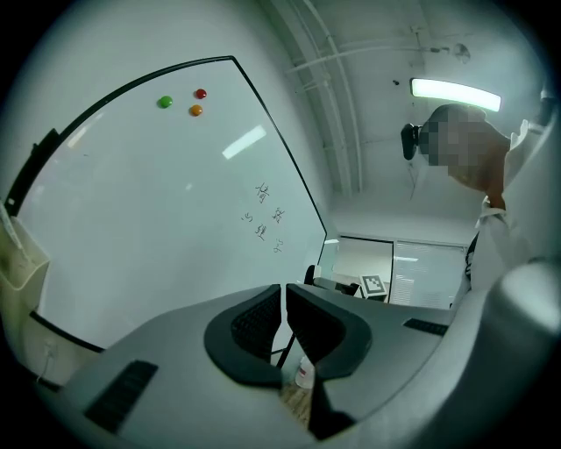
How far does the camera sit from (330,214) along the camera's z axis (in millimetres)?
2498

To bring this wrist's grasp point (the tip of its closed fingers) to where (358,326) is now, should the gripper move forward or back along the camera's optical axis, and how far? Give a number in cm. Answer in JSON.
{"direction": "back", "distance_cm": 6.4}

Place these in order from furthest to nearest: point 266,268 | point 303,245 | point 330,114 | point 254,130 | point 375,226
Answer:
point 375,226 > point 330,114 > point 303,245 > point 266,268 > point 254,130

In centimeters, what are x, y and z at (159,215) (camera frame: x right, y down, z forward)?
(-24.9, -1.2, 21.4)

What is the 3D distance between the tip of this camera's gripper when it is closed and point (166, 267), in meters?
0.282

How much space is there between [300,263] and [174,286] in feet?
1.920

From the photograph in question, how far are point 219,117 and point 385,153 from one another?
251.0cm

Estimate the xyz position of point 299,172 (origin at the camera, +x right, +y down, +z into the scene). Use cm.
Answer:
(8.9, -25.0, 65.0)

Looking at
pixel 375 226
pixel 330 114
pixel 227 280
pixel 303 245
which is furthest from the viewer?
pixel 375 226

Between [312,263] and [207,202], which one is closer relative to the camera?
[207,202]

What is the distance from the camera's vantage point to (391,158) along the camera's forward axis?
1.727m

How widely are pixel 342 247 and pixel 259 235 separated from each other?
204.2cm

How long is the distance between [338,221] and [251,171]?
2.282m

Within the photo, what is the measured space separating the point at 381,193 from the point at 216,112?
284.4cm

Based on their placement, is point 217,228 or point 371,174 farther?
point 371,174

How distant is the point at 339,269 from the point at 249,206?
2071 mm

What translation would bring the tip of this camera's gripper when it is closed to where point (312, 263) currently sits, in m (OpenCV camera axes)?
(0.194, 0.228, 0.732)

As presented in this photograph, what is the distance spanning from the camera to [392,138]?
149.0cm

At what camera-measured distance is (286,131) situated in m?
1.156

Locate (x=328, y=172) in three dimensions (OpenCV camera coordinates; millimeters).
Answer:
(873, -924, 2337)

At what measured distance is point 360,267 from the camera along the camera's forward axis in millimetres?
1865

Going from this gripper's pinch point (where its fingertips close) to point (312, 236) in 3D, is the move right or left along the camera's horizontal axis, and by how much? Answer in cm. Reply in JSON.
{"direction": "right", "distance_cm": 18.4}

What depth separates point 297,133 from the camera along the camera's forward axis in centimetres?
133.8

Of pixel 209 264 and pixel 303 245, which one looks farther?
pixel 303 245

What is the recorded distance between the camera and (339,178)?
2.421m

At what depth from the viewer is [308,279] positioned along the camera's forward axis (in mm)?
356

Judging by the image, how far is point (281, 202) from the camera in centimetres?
54.3
